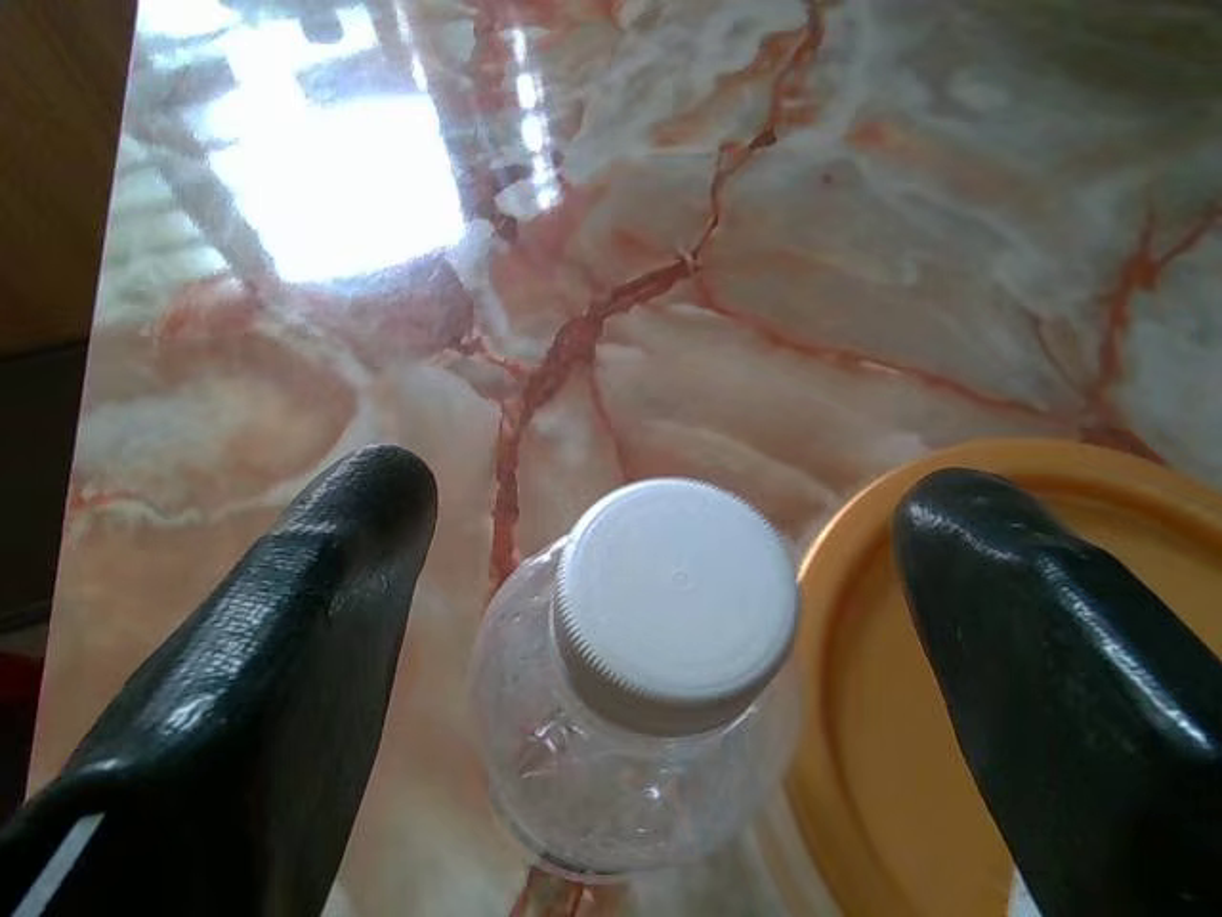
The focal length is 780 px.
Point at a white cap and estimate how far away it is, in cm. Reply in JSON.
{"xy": [676, 591], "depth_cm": 8.5}
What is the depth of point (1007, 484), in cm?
9.4
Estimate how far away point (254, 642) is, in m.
0.062
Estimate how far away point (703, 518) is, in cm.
9.0
